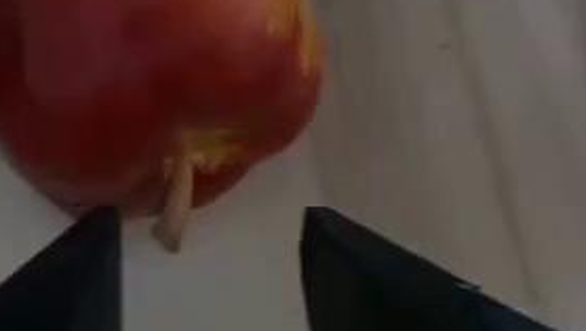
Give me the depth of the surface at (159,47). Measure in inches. Roughly 4.5 inches.
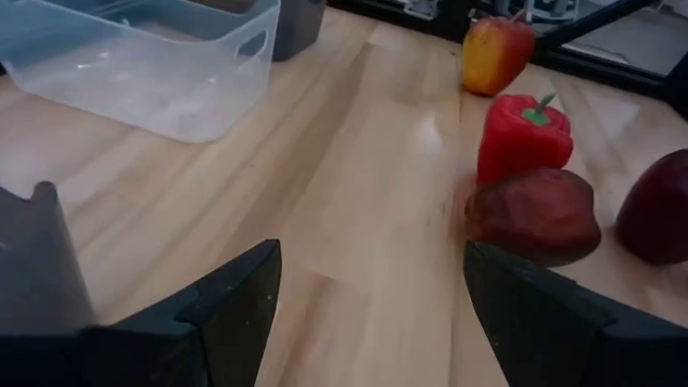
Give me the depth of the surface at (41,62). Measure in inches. Roughly 10.0 inches.
